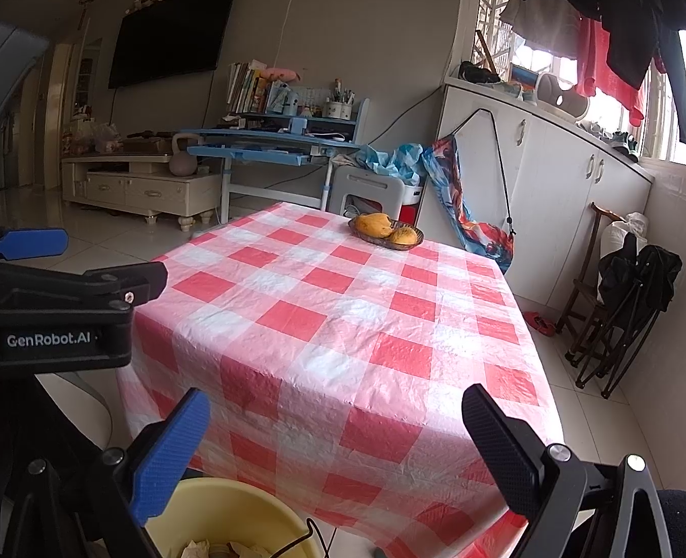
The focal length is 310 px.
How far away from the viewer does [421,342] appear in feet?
1.025

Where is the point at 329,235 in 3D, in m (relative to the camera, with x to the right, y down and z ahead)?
(-0.024, -0.079, 0.569)

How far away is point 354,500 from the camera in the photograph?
281mm

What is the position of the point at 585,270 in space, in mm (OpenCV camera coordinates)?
(1206, -69, 1210)

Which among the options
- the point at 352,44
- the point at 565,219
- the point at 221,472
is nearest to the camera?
the point at 221,472

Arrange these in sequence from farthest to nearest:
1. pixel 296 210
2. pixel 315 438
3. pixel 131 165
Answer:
1. pixel 131 165
2. pixel 296 210
3. pixel 315 438

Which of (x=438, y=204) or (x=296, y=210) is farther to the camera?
(x=438, y=204)

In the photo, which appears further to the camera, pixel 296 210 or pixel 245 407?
pixel 296 210

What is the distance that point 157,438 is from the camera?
6.8cm

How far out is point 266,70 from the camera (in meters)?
1.435

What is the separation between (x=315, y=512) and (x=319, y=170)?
1.580 meters

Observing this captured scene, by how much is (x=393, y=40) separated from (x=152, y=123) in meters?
1.737

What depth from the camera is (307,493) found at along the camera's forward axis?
30.7cm

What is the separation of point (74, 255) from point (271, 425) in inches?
63.91

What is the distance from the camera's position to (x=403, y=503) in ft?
0.848

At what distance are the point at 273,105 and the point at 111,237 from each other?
1.170 m

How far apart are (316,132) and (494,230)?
1007 mm

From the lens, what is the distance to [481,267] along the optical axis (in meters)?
0.574

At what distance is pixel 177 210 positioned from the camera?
1.552m

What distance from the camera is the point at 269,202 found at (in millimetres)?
1780

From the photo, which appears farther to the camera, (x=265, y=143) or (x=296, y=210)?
(x=265, y=143)

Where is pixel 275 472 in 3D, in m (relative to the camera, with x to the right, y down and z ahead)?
(-0.078, 0.221, 0.303)

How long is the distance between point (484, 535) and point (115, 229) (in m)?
2.106
